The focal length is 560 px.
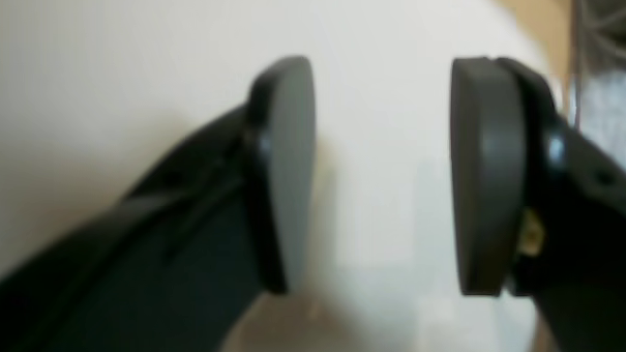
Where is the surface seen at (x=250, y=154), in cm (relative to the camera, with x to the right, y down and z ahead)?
(-0.9, -0.4, 9.0)

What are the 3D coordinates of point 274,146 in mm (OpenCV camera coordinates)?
(-6, -5, 93)

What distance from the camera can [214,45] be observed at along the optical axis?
256 millimetres

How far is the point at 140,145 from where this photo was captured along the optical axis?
28.3 cm

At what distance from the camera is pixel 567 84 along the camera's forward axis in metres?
0.168

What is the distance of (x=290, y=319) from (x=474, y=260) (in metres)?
0.160

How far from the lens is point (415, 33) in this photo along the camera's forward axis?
202 millimetres

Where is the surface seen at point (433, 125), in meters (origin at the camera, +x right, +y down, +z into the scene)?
(0.044, -0.018, 0.200)

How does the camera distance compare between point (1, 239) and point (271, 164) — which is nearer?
point (271, 164)

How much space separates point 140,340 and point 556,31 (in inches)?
6.01

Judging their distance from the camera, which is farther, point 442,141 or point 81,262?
point 442,141

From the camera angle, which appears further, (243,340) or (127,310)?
(243,340)

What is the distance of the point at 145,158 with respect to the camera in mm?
282

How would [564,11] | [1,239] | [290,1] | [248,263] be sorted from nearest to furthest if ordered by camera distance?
[248,263] → [564,11] → [290,1] → [1,239]

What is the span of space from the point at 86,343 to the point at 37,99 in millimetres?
284

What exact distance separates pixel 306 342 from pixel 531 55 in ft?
0.470

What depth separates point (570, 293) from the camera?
0.085 meters

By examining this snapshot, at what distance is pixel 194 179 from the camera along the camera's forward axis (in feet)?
0.289

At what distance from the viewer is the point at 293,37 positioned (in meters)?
0.233

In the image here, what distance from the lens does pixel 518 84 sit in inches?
3.55

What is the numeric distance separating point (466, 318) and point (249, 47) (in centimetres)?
14.1

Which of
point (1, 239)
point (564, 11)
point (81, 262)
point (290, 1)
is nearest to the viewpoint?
point (81, 262)

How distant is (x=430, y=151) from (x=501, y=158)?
11.9cm
